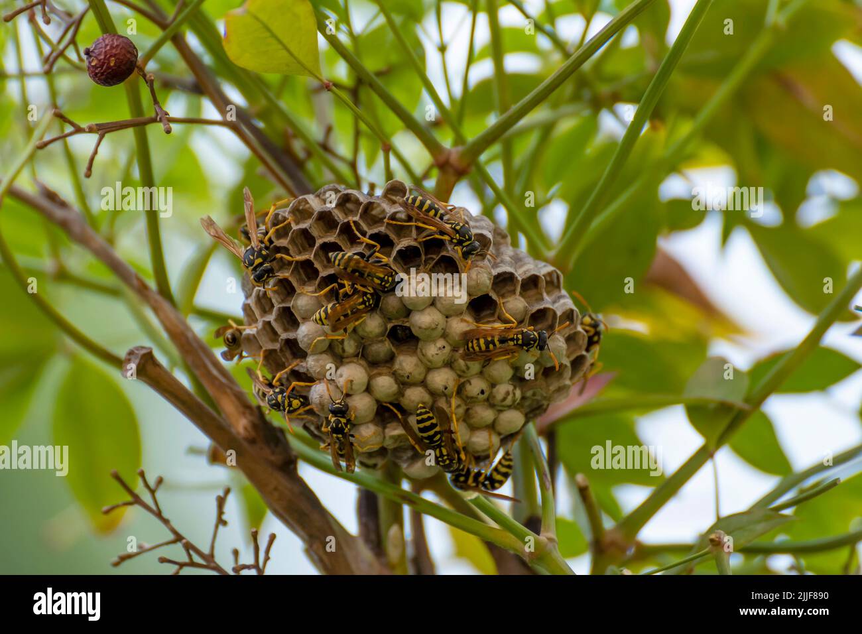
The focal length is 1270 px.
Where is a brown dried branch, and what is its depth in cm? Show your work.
Pixel: (123, 125)
Opposite edges: (36, 144), (229, 122)
Span in the image = sqrt((229 - 36)^2 + (144 - 122)^2) = 194 px
Real span ≈ 3.1 cm
Distance from the camera = focal length * real span / span in the image = 1270 * 3.1 / 194 = 20.3 cm
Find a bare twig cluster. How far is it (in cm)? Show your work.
Pixel: (180, 538)
Opposite edges: (105, 507), (266, 570)
Span in the image = sqrt((266 - 105)^2 + (570 - 507)^2) = 173 px
Real span ≈ 3.2 cm
Distance from the camera = focal length * real span / span in the image = 1270 * 3.2 / 173 = 23.5 cm
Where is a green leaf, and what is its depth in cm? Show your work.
Pixel: (97, 440)
Opposite edges: (85, 361), (109, 531)
Span in the image = sqrt((109 - 85)^2 + (531 - 361)^2) = 172 px
Real span ≈ 4.5 cm
Distance from the camera = focal length * real span / span in the image = 1270 * 4.5 / 172 = 33.2 cm
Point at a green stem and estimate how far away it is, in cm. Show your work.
Pixel: (408, 499)
Opposite edges: (290, 445), (522, 548)
Span in the image = sqrt((522 - 290)^2 + (548 - 445)^2) = 254 px
Real span ≈ 4.4 cm
Distance from the camera = focal length * real span / span in the image = 1270 * 4.4 / 254 = 22.0 cm
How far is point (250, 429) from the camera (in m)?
0.232
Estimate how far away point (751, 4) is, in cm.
30.4
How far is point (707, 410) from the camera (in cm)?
25.3
